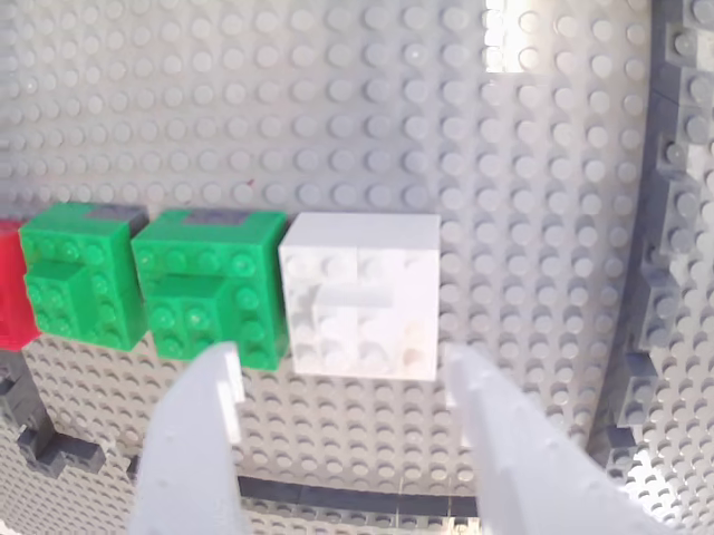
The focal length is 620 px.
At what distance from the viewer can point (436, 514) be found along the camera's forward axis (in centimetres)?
17.5

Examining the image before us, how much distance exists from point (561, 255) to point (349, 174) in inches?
2.09

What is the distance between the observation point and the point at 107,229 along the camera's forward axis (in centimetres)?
13.0

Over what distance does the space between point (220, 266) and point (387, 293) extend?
3.6cm

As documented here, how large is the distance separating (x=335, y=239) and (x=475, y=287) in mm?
39

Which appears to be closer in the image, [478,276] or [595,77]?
[595,77]

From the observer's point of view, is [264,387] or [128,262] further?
[264,387]

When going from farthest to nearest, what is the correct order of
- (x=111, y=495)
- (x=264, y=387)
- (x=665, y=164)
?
(x=111, y=495) → (x=264, y=387) → (x=665, y=164)

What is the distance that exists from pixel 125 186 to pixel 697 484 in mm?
204

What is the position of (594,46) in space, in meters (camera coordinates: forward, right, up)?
(0.119, 0.044, 0.043)

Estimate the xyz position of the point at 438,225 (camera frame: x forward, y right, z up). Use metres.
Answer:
(0.133, 0.010, 0.004)

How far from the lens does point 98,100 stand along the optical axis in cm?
13.3

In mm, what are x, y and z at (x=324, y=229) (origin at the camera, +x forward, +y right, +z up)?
(131, -14, 3)

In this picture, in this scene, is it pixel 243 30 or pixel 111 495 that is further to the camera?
pixel 111 495

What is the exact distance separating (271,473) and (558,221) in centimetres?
12.5

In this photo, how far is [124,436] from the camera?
0.19 metres

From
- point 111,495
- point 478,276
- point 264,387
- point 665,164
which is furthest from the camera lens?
point 111,495

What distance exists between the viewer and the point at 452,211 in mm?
139

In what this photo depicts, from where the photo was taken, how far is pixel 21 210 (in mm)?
151

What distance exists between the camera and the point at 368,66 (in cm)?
12.6

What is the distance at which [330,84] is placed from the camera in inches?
5.06

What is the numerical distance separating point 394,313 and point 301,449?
0.08 metres

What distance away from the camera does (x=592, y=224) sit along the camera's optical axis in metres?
0.14
